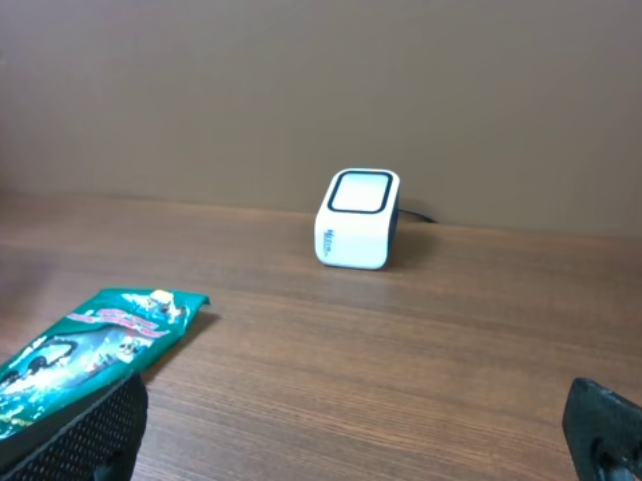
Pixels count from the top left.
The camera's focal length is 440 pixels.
In the gripper's forward direction, the gap from the tips to the green packet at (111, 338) measures 24.7 centimetres.
Relative to the end effector, the green packet falls on the left.
